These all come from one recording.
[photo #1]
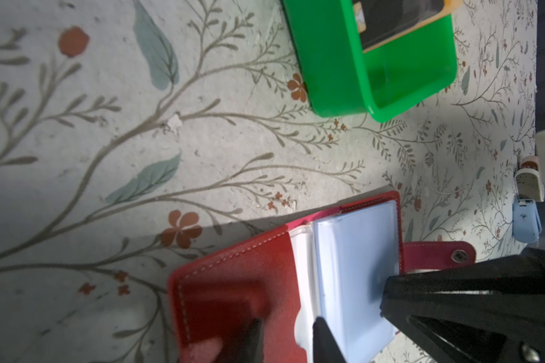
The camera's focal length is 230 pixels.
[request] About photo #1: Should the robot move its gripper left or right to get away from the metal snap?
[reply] left
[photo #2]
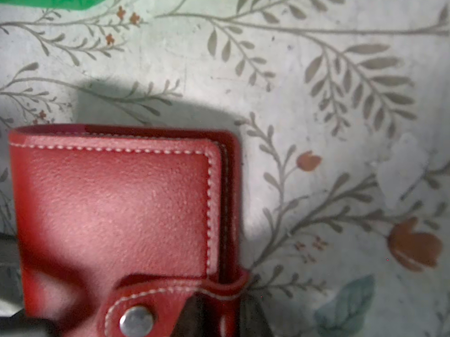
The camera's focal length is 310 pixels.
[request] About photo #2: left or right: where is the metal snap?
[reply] left
